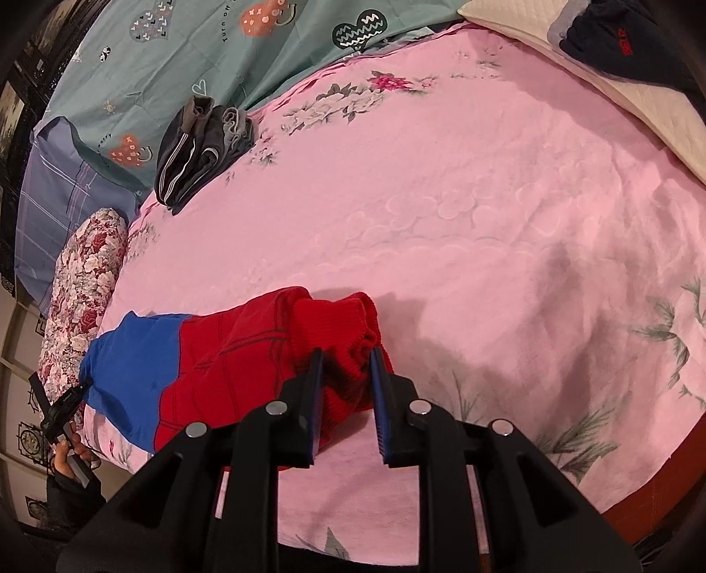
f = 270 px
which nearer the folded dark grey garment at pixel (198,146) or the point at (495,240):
The point at (495,240)
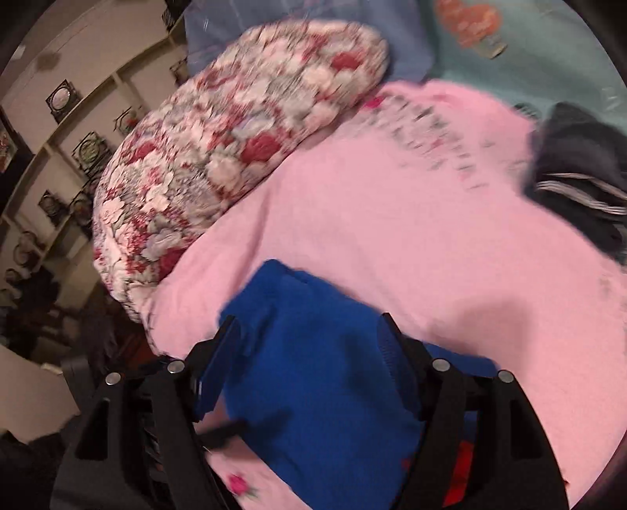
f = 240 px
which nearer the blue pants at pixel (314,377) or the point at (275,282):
The blue pants at pixel (314,377)
